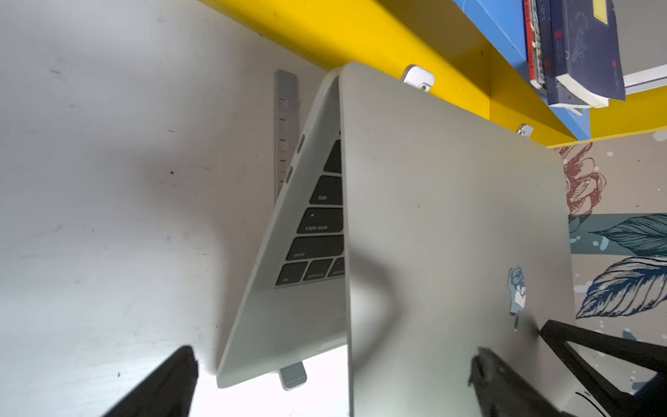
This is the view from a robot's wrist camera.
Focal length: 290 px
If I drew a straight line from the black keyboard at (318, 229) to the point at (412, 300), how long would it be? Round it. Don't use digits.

six centimetres

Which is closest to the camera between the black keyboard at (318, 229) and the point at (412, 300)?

the point at (412, 300)

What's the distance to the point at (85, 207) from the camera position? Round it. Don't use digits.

seventeen centimetres

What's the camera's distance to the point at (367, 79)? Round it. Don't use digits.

twelve centimetres

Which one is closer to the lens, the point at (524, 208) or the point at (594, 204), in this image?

the point at (524, 208)

